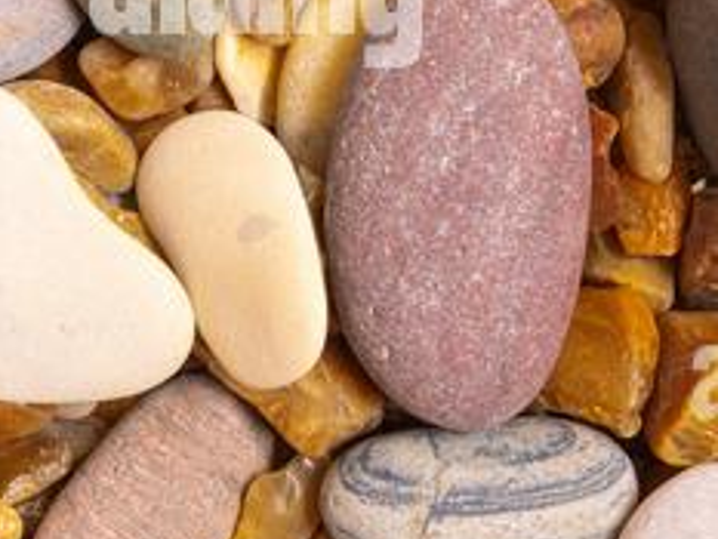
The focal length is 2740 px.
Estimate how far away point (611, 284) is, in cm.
37.2
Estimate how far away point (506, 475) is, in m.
0.354
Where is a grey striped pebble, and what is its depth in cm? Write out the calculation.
Pixel: (479, 503)
Edges: (322, 512), (636, 491)
Size in pixels = sqrt((636 - 322)**2 + (512 - 491)**2) = 315 px
True size ~ 4.1 cm
Depth = focal length * true size / size in pixels = 2740 * 4.1 / 315 = 35.7 cm
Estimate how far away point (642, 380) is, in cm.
36.1
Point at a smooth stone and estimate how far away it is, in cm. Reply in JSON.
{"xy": [463, 201], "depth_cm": 35.2}
